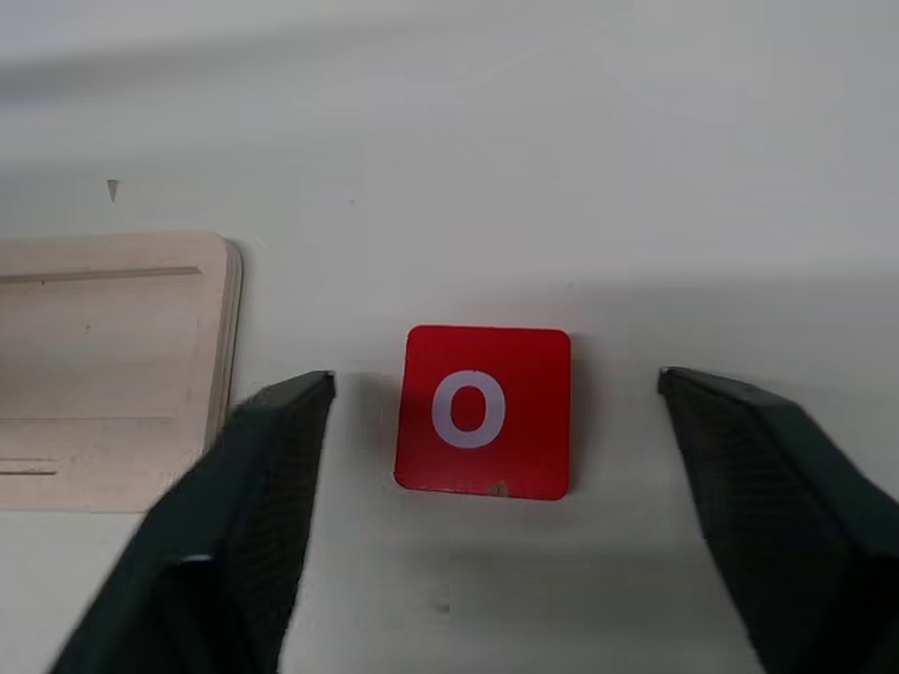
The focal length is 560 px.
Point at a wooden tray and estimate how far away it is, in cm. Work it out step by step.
Position in the image: (117, 323)
Edge pixels: (120, 236), (120, 510)
Size in pixels = 510 - 236 = 274 px
Actual size ~ 6.6 cm
Distance = focal length * actual size / size in pixels = 560 * 6.6 / 274 = 13.5 cm
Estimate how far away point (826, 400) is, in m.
0.109
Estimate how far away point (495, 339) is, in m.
0.110
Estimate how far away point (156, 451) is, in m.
0.119
